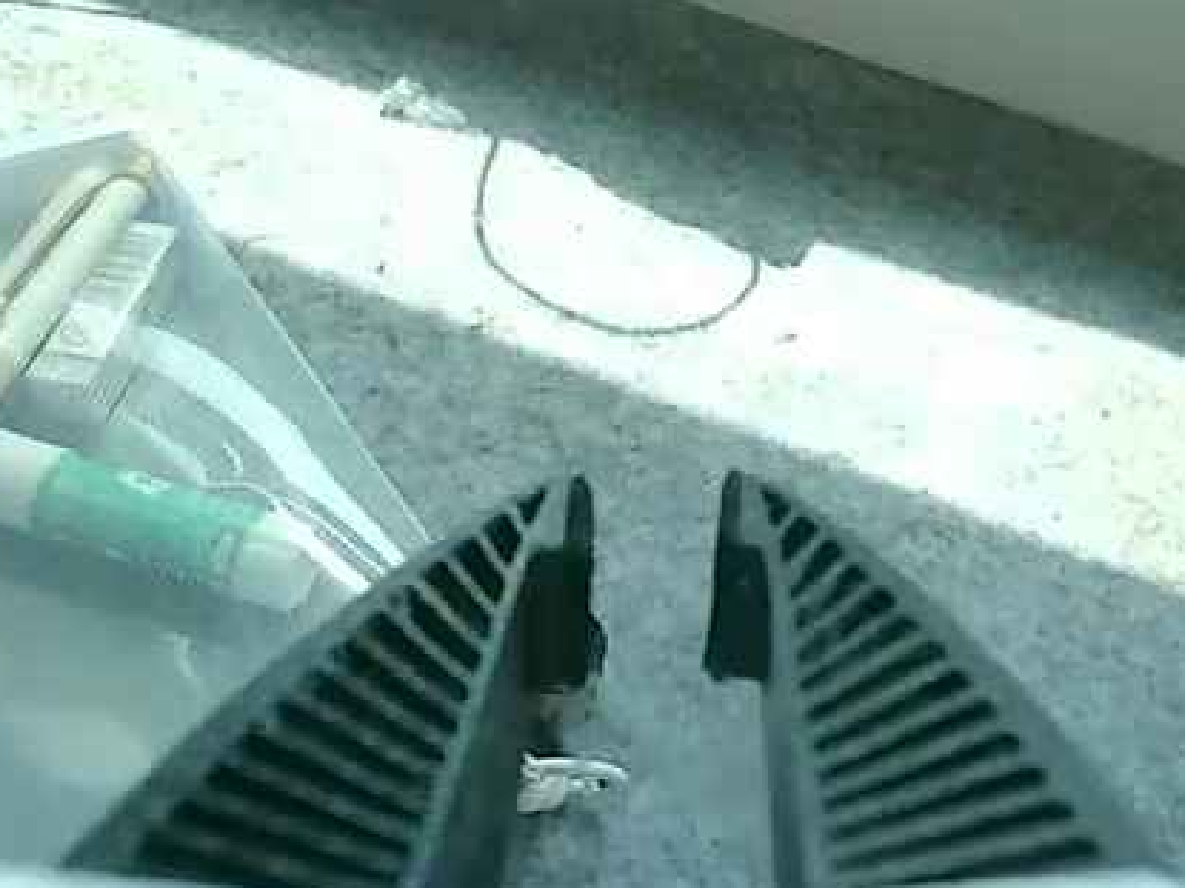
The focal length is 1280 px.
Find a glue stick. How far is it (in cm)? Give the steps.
Location: (4, 478)
Opposite edges: (119, 558), (145, 476)
Size in the image = sqrt((145 - 119)^2 + (558 - 476)^2) = 86 px
Actual size ≈ 2.1 cm
Depth = focal length * actual size / size in the image = 1280 * 2.1 / 86 = 31.3 cm
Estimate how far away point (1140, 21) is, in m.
0.51
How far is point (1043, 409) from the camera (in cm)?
40.6
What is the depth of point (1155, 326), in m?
0.45
